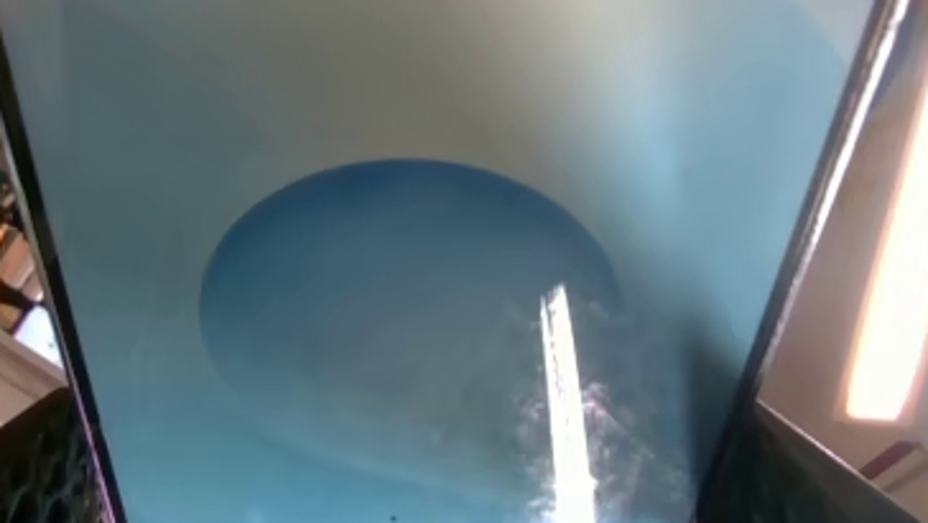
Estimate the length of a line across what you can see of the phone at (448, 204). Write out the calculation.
Real size ≈ 7.0 cm
Endpoints: (24, 204), (827, 204)
Size in pixels = 827 - 24 = 803 px
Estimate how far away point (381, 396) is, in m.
0.08
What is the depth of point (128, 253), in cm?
7.5
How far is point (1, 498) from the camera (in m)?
0.07
